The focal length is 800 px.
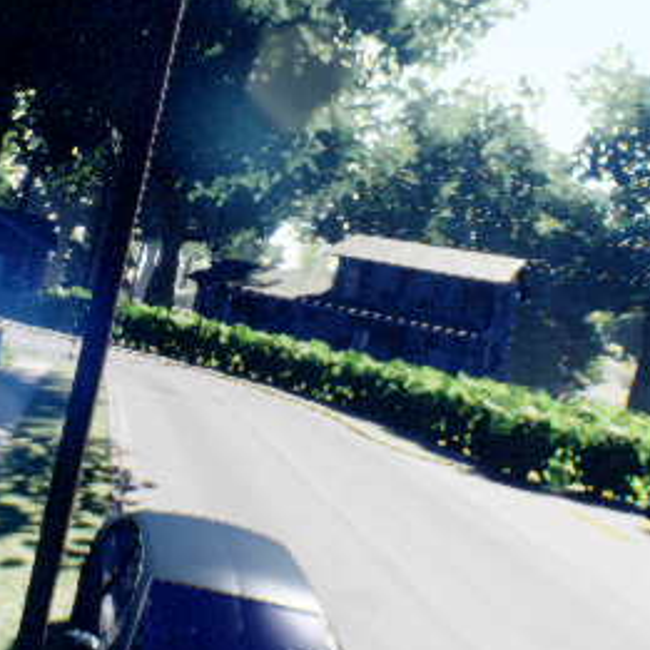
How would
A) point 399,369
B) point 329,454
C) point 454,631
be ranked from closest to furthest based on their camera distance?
point 454,631, point 329,454, point 399,369

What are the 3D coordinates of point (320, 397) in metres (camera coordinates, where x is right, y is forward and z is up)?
(-0.58, 37.59, -3.08)

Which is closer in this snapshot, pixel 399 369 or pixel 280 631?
pixel 280 631

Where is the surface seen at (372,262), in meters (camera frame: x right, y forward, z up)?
(2.65, 54.48, 4.38)

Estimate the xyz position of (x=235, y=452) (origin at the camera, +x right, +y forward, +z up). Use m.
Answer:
(-2.31, 19.60, -2.96)

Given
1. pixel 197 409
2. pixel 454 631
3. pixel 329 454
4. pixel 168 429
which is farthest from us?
pixel 197 409

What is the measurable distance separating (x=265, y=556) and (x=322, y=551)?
22.6ft

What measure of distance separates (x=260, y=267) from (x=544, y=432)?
3702cm

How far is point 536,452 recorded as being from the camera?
27283 millimetres

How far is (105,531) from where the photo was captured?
749cm

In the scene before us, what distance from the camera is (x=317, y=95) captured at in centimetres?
2760

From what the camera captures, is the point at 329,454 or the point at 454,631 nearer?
the point at 454,631

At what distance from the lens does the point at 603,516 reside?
79.5 feet

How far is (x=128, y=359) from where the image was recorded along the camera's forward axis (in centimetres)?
3447

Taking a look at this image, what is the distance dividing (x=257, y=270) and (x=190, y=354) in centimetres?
2042

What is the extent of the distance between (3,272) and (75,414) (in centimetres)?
5055

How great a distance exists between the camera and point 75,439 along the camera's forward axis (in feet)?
19.3

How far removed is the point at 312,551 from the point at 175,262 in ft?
212

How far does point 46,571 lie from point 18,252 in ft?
166

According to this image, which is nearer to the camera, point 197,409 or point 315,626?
point 315,626

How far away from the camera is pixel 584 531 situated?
20803 millimetres

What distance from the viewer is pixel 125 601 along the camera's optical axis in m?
5.57

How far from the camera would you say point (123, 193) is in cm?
587
